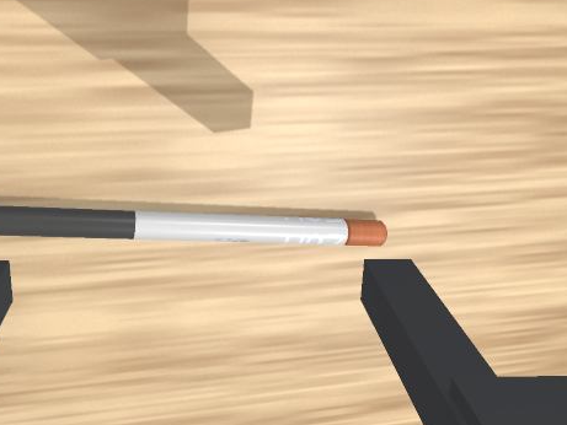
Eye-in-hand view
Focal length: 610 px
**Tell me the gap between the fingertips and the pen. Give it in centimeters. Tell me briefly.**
Distance from the fingertips to the pen: 3.9 cm.

